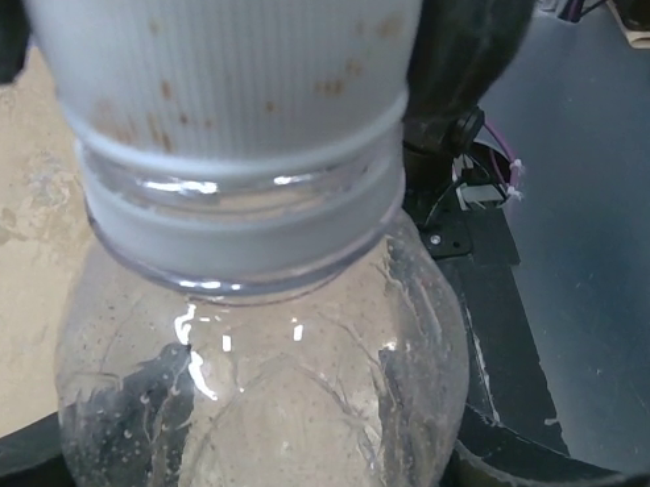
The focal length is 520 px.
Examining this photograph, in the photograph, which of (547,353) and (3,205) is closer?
(547,353)

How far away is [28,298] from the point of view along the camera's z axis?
1.500 ft

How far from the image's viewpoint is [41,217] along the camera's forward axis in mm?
507

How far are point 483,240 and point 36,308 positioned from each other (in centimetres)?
41.7

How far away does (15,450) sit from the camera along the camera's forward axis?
0.237ft

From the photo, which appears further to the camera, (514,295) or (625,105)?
(625,105)

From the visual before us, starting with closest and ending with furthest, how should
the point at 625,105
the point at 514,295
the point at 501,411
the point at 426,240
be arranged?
the point at 501,411 < the point at 514,295 < the point at 426,240 < the point at 625,105

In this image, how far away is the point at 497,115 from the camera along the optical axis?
58.9 centimetres

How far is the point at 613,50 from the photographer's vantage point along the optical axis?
0.654 metres

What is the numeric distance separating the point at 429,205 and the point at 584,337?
0.182m

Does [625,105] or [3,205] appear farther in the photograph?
[625,105]

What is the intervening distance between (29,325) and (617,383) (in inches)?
19.82

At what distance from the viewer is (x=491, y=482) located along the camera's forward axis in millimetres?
60

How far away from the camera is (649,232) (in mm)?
501

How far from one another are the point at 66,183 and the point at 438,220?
1.254 feet

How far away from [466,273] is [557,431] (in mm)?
152

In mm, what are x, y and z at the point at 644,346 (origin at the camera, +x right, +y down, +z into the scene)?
(271, 88, 435)

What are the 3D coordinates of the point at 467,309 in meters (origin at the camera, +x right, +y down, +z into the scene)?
(0.125, 0.059, 0.452)

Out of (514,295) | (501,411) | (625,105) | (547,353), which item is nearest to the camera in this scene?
(501,411)

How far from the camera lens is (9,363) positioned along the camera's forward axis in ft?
1.385

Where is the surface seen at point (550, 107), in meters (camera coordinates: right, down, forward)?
(0.256, -0.154, 0.597)

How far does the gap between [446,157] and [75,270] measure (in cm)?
35.8

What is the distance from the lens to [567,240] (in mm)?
494
